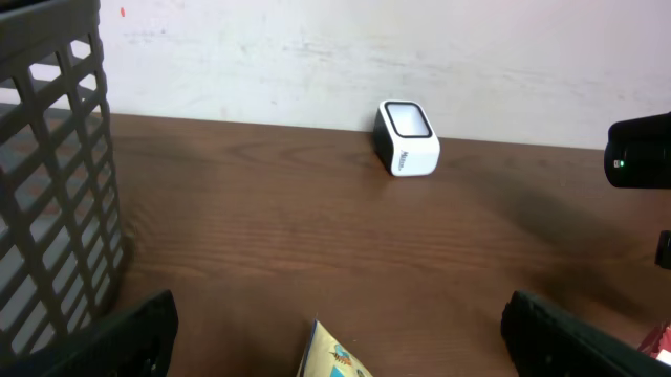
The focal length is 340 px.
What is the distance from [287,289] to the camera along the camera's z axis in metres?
0.366

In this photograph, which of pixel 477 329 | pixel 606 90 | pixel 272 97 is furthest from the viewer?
pixel 606 90

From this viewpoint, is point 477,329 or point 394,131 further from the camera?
point 394,131

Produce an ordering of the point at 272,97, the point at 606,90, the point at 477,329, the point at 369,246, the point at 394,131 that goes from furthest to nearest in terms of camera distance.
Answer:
the point at 606,90, the point at 272,97, the point at 394,131, the point at 369,246, the point at 477,329

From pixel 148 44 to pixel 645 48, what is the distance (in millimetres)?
893

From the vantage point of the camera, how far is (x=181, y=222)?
0.415 metres

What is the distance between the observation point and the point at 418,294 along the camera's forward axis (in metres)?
0.391

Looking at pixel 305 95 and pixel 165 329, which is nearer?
pixel 165 329

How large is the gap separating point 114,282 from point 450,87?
0.603 m

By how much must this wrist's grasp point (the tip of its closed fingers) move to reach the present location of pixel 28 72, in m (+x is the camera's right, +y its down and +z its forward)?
(-0.144, -0.088, 0.063)

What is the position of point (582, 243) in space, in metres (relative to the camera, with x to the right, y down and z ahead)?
(0.374, 0.083, 0.515)

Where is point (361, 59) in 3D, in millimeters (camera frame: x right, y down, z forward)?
(41, -227, 591)

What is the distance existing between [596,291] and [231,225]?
479mm

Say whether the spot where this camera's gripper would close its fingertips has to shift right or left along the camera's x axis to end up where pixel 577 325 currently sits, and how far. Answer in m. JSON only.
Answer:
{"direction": "right", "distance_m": 0.051}

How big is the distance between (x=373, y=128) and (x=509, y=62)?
276mm

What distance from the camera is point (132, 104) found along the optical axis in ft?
1.936

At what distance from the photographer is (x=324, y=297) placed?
366mm

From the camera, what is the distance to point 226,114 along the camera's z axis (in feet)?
2.043

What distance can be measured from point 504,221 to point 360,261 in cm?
26.1

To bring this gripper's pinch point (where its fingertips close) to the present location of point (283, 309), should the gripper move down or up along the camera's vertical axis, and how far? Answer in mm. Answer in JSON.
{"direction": "down", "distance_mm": 89}

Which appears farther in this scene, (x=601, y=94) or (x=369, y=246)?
(x=601, y=94)

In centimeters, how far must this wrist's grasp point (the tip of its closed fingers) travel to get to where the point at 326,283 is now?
29.4

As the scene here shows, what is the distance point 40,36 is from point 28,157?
60 mm

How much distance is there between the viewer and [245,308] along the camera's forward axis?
34.0 cm

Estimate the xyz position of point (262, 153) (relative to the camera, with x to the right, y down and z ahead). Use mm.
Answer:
(-124, -60, 563)

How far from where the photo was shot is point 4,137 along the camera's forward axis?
14.9 cm

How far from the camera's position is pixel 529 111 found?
69.7 cm
